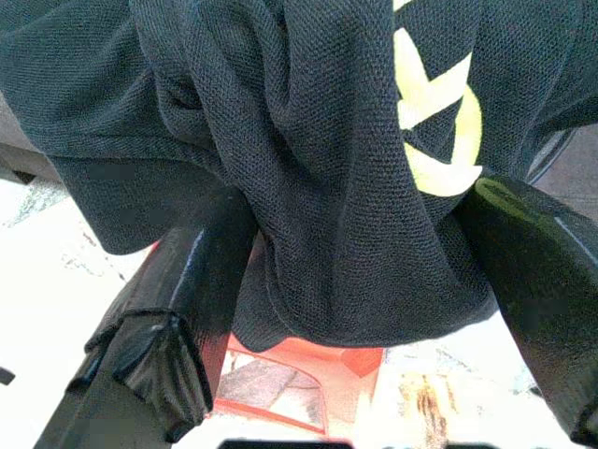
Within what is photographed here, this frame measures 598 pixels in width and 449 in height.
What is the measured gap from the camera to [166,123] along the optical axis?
100 mm

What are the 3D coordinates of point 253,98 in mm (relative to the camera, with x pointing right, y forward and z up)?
(-9, 83, 26)

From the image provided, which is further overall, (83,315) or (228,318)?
(83,315)

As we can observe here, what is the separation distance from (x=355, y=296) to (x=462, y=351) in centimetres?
76.5

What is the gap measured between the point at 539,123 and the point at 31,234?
3.564ft

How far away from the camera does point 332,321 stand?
0.095 metres

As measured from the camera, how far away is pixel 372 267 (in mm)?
84

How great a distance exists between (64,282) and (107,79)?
88.0cm

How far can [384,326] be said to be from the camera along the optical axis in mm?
97

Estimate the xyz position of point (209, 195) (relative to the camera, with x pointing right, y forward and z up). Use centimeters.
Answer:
(-2.1, 9.0, 0.5)

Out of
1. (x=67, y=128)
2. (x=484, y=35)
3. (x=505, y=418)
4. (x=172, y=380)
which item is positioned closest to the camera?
(x=172, y=380)

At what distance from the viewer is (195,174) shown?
0.123 meters

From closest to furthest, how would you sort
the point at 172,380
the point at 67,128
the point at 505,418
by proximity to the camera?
the point at 172,380 < the point at 67,128 < the point at 505,418

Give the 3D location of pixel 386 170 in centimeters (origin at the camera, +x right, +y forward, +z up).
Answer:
(1.6, 7.0, 0.9)

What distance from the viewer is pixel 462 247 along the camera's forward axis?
0.293 feet

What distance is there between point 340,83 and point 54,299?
93.5 centimetres

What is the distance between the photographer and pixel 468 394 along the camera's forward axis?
697mm

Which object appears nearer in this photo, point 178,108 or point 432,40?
point 432,40

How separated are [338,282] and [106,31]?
3.82 inches

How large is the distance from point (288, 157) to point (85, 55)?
7.4 centimetres

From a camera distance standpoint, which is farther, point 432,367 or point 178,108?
point 432,367

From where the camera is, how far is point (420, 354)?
2.432ft

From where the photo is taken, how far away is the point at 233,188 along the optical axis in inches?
3.62
